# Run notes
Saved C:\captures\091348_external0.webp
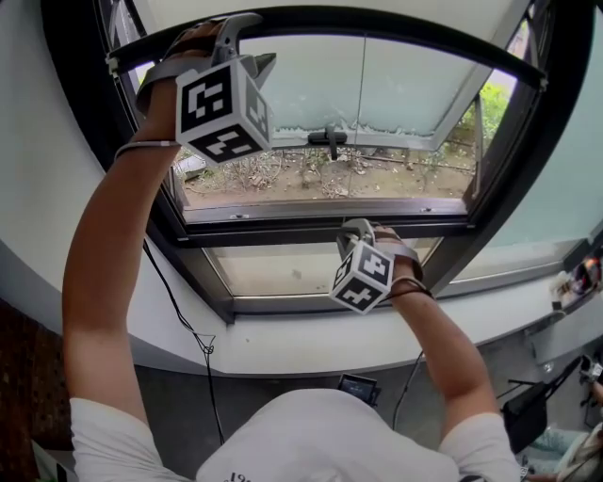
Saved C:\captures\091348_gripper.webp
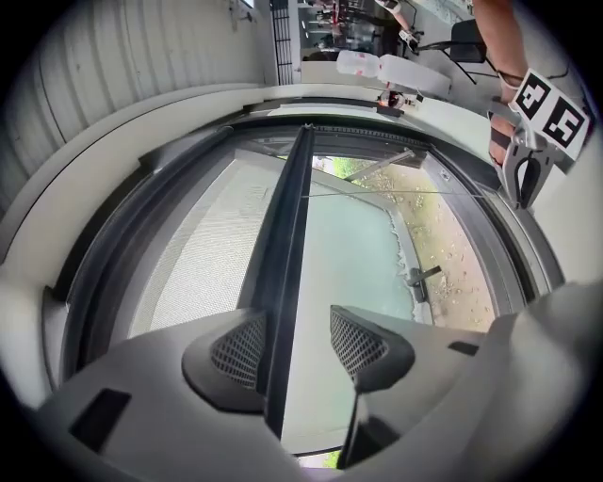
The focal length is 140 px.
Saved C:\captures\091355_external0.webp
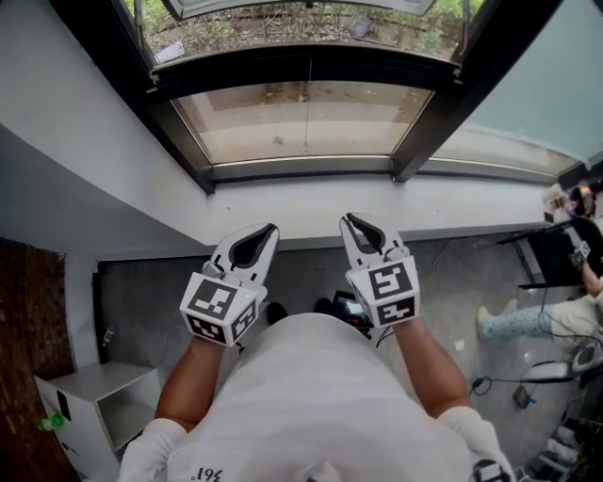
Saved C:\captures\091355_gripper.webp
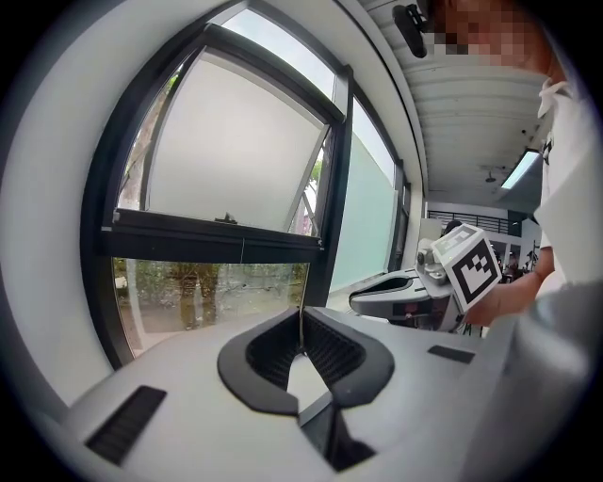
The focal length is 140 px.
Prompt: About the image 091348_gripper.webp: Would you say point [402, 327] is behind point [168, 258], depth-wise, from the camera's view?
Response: No.

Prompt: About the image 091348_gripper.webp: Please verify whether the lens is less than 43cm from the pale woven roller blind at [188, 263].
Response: Yes.

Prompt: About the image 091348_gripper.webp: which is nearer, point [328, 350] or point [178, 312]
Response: Point [178, 312].

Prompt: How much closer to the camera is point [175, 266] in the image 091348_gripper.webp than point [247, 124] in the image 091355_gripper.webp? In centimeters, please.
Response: 29.5cm.

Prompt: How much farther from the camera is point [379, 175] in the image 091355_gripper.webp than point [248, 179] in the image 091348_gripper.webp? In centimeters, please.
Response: 92.6cm.

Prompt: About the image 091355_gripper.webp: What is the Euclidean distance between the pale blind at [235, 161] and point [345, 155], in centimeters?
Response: 57.9cm.

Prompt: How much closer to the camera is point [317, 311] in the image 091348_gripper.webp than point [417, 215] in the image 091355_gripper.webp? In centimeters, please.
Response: 209.1cm.

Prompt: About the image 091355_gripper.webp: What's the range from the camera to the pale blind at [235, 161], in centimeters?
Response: 60.1cm.

